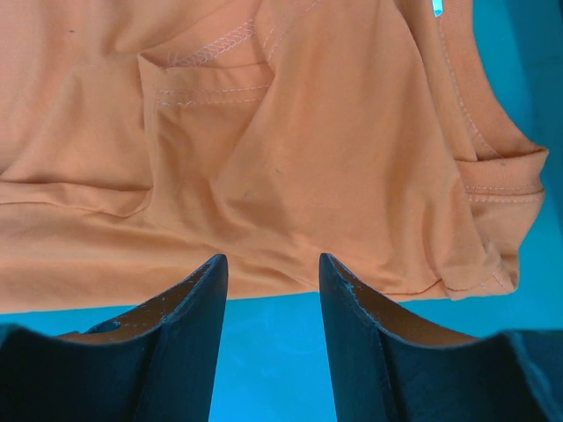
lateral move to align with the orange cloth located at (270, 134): left: 0.002 m
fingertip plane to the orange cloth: 0.073 m
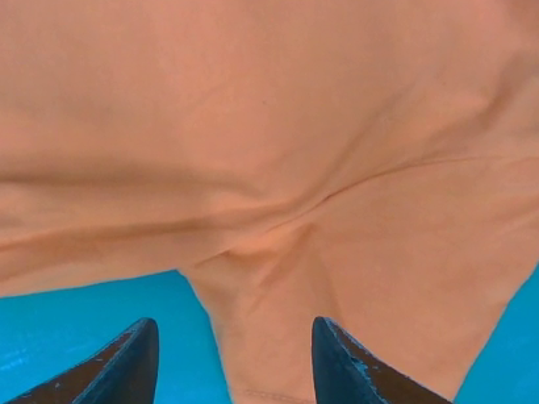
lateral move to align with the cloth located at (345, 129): right: 0.049 m
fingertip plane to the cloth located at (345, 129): 0.118 m
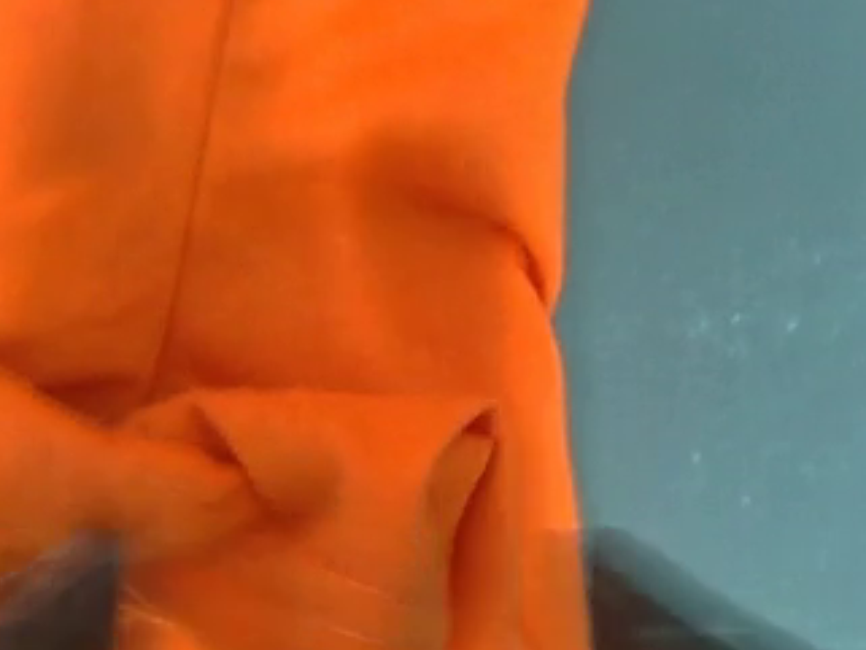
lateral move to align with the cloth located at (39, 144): left: 0.042 m
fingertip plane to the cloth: 0.039 m
